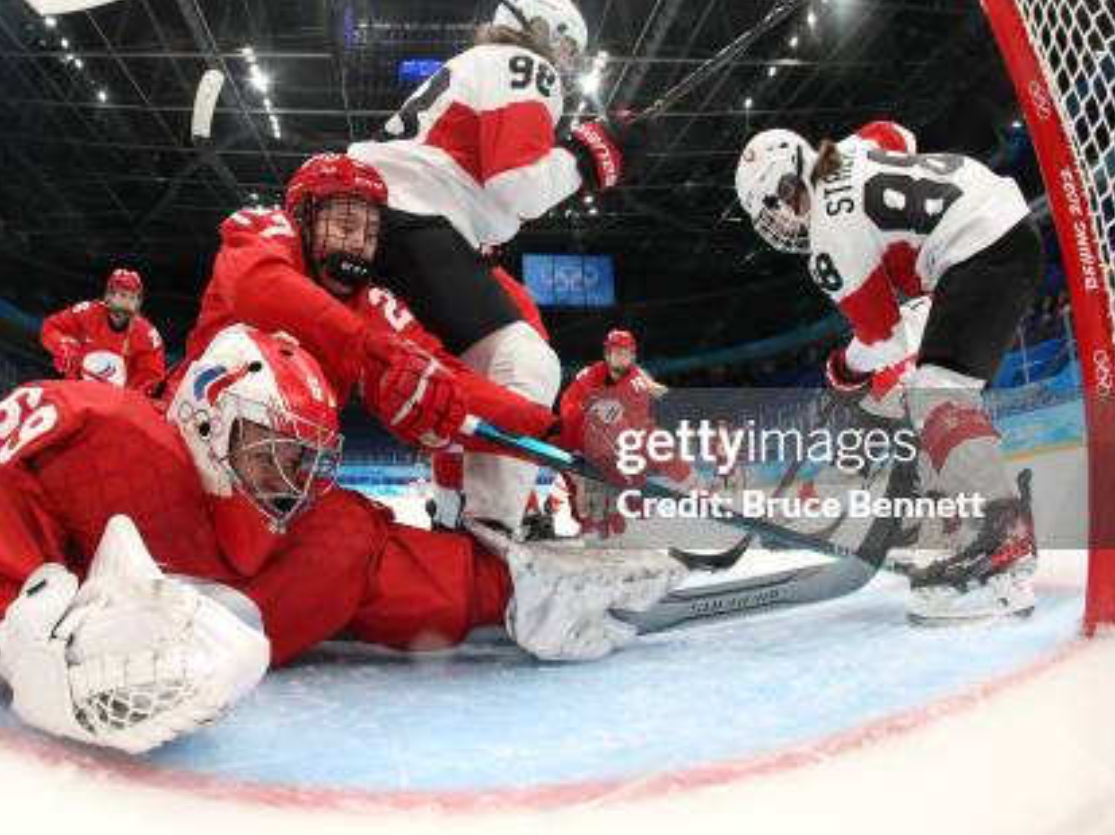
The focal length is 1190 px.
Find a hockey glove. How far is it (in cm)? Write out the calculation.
Position in the image: (410, 391)
Edges: (367, 338), (453, 440)
Apparent size = √((453 - 367)² + (440 - 338)²) = 133 px
Actual size ≈ 25.6 cm
Distance = focal length × actual size / apparent size = 1190 × 25.6 / 133 = 229.1 cm
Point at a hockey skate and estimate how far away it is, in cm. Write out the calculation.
Position in the image: (981, 572)
Edges: (914, 623), (1032, 531)
Apparent size = √((1032 - 914)² + (623 - 531)²) = 150 px
Actual size ≈ 27.2 cm
Distance = focal length × actual size / apparent size = 1190 × 27.2 / 150 = 215.8 cm
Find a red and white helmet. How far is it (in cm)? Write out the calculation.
Position in the image: (265, 405)
Edges: (216, 335), (305, 507)
Apparent size = √((305 - 216)² + (507 - 335)²) = 194 px
Actual size ≈ 28.6 cm
Distance = focal length × actual size / apparent size = 1190 × 28.6 / 194 = 175.4 cm
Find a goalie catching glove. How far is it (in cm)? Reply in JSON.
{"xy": [125, 650], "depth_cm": 141.4}
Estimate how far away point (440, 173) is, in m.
2.76
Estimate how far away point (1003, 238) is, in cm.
244.5
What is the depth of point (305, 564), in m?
2.00
